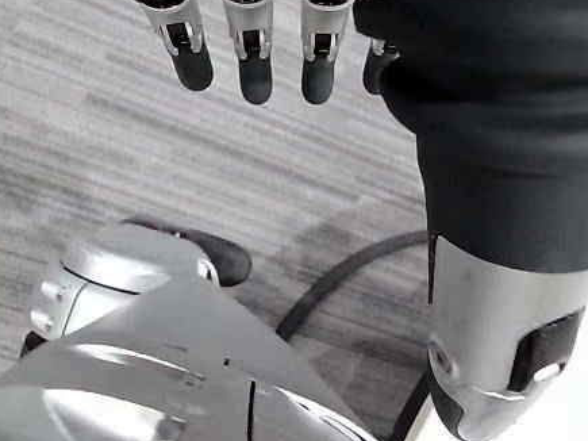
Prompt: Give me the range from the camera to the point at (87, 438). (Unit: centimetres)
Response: 12.3 cm

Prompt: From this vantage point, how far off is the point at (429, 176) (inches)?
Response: 3.1 in

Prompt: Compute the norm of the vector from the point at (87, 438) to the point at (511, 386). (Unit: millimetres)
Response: 115 mm

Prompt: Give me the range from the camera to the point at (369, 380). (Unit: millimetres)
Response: 621 mm

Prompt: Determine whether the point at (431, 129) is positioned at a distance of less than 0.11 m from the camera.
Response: Yes

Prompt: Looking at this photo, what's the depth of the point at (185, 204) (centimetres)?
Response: 58.9 cm

